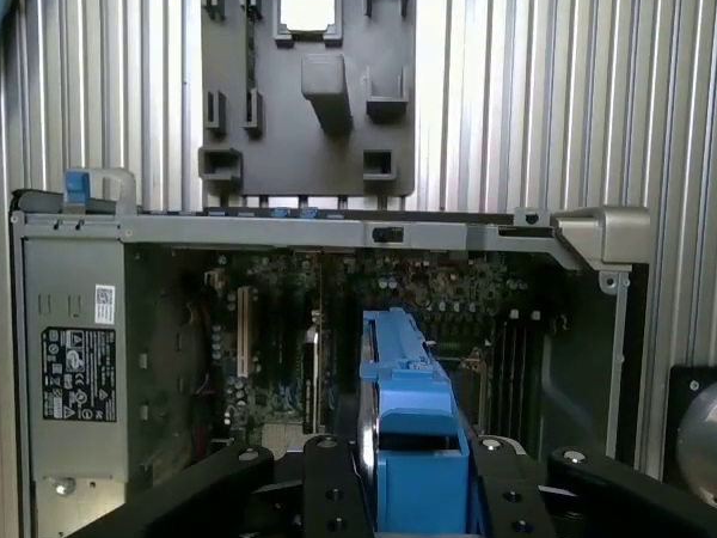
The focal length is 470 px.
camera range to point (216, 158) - 0.443 meters
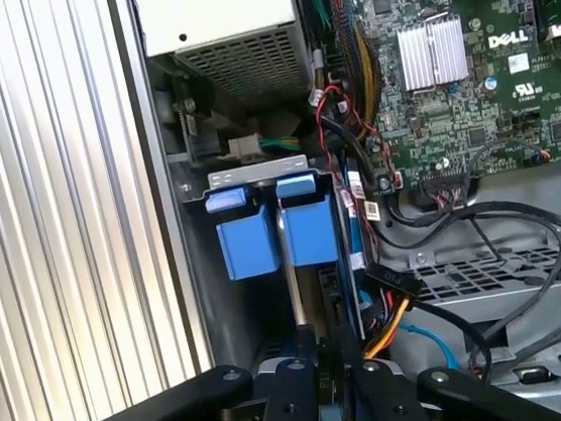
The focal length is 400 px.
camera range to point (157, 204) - 0.172 meters
